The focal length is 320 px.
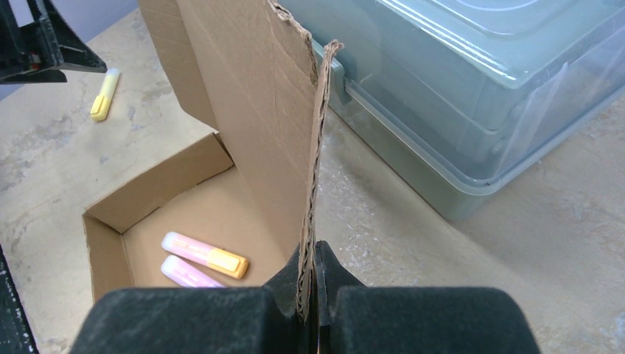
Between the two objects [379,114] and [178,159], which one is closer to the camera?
[379,114]

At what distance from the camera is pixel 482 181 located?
0.25 metres

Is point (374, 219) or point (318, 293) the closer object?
point (318, 293)

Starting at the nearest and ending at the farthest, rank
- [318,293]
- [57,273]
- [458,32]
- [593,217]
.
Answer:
[318,293]
[458,32]
[593,217]
[57,273]

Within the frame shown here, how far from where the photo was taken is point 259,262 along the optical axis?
1.201 ft

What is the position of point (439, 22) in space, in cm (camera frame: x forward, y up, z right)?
(20.2, 10.1, 7.7)

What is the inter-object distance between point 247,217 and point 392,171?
188 mm

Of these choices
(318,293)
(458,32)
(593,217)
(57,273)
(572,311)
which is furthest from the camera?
(57,273)

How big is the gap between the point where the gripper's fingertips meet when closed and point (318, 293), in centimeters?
6.6

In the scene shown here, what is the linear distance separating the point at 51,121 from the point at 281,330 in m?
0.72

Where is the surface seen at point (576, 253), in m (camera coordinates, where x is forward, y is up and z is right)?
(0.313, -0.071, 0.256)

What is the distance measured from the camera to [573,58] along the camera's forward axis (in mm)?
188

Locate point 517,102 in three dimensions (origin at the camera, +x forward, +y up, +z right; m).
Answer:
(0.192, 0.047, 0.120)

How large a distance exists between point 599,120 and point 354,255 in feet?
1.09

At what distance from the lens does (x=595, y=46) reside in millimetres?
194

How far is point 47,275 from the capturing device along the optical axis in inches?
16.49

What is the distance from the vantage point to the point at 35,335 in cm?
38.2

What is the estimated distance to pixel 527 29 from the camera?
0.18m

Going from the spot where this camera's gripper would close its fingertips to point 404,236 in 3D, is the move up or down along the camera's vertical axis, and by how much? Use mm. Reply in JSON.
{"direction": "down", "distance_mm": 34}

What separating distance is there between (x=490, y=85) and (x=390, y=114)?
0.11 meters

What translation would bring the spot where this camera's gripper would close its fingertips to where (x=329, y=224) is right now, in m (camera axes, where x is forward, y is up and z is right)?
(0.229, -0.024, 0.014)

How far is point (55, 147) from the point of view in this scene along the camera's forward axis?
21.10 inches

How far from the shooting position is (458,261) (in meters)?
0.33

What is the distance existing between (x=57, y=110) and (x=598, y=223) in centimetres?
82.9

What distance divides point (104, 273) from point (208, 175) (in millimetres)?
163

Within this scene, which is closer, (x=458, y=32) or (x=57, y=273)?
(x=458, y=32)

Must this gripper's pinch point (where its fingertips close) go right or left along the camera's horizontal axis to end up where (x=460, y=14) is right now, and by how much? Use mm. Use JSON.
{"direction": "right", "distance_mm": 89}
